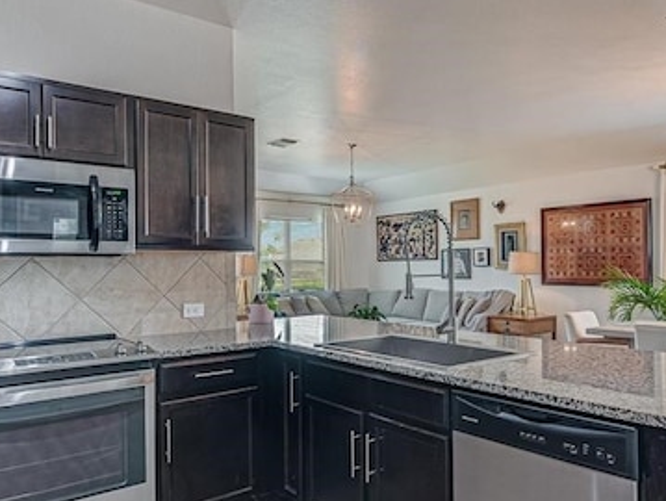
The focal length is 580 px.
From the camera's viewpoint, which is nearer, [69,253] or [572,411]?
[572,411]

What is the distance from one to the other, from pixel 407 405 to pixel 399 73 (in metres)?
2.58

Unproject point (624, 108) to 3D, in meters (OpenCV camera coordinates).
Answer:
(2.42, -1.17, 4.70)

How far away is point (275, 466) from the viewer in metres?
2.98

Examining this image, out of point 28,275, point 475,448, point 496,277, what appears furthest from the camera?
point 496,277

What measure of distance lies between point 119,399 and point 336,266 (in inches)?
270

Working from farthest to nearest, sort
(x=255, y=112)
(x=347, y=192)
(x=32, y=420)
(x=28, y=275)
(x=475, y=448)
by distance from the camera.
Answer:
(x=347, y=192) → (x=255, y=112) → (x=28, y=275) → (x=32, y=420) → (x=475, y=448)

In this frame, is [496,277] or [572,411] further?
[496,277]

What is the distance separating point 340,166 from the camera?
7.66m

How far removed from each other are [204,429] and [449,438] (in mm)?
1286

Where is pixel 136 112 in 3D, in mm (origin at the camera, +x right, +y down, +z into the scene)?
(-942, -662, 2841)

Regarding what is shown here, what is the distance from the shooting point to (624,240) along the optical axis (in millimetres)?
6193

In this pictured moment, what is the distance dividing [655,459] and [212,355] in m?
1.95

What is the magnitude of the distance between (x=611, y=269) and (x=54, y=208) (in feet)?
18.5

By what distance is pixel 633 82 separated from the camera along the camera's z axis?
4.05 m

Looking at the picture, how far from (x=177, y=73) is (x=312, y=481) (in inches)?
88.8

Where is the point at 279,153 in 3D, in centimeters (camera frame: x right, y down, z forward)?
(-62, -113, 681)

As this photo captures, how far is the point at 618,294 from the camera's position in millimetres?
5990

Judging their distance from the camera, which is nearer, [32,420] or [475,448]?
[475,448]

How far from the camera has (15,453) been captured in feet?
7.40

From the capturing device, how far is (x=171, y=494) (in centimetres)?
264

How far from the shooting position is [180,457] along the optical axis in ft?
8.78

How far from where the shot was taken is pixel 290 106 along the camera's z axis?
16.1 feet
